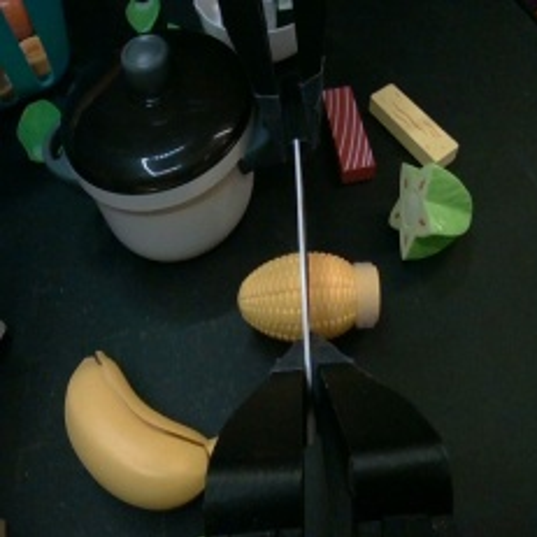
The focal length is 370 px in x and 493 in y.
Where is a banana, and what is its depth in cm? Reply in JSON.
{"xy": [142, 456], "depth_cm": 15.4}
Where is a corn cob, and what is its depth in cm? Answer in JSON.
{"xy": [345, 294], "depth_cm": 18.6}
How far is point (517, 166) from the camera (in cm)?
26.5
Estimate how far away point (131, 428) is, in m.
0.158
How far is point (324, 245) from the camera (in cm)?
23.6
